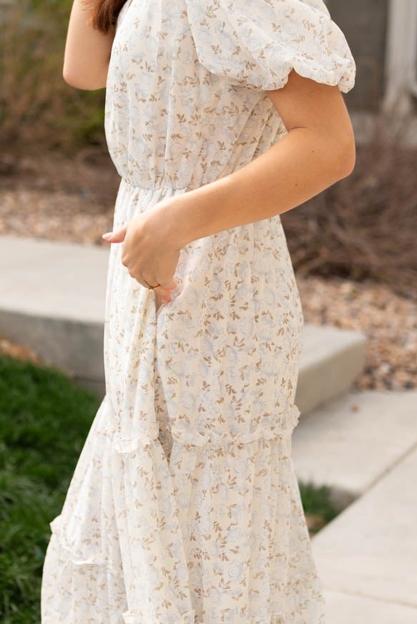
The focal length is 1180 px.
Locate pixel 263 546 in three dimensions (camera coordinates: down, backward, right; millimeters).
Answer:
(337, -1704, 79)

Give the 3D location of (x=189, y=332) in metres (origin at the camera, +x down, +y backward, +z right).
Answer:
(0.03, -1.62, -0.03)

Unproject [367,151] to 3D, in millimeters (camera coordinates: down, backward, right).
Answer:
(-920, -6742, 906)

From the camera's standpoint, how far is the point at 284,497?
5.74 ft

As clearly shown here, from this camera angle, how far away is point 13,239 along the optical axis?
6141mm

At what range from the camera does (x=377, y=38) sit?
12.4m

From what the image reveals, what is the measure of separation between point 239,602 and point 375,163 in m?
5.17

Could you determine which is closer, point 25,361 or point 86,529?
point 86,529

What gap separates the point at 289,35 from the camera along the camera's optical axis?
4.82 ft

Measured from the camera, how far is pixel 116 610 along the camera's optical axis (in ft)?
5.73

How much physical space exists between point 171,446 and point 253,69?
1.75ft

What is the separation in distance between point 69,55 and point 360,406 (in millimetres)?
3016

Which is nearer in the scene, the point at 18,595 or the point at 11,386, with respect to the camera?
the point at 18,595

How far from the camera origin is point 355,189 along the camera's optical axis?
21.2 feet

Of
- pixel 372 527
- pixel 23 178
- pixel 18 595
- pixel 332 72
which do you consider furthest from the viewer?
pixel 23 178

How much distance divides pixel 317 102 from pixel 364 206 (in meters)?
5.05

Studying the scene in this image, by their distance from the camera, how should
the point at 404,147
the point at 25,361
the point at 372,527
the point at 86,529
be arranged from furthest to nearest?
the point at 404,147 → the point at 25,361 → the point at 372,527 → the point at 86,529

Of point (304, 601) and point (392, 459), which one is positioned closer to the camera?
point (304, 601)

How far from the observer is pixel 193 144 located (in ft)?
5.24

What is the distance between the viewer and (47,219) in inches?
273

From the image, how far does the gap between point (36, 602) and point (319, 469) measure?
132 cm

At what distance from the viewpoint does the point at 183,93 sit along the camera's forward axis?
1569mm

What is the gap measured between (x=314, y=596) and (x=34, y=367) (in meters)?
2.51
